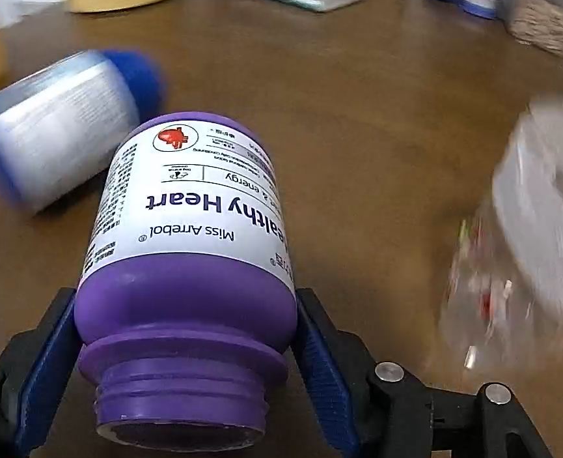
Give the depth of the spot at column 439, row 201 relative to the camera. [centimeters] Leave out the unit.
21.3

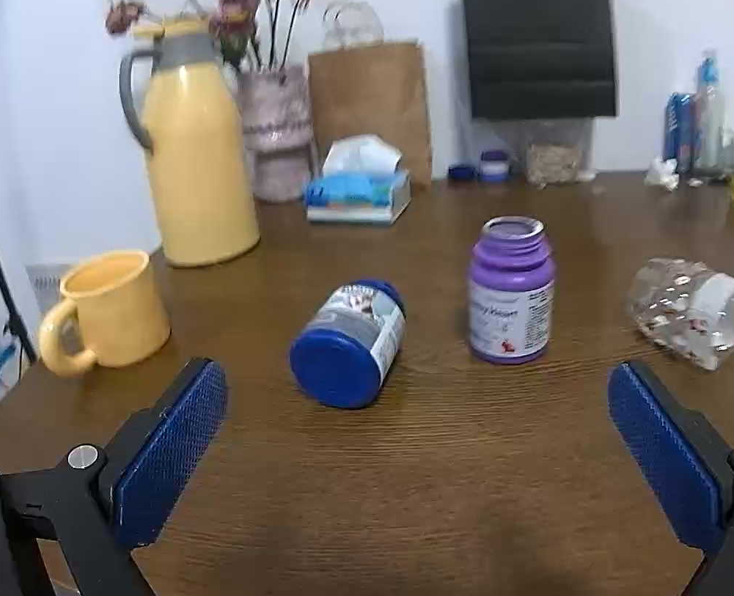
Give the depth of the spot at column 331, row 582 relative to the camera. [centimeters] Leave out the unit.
19.3

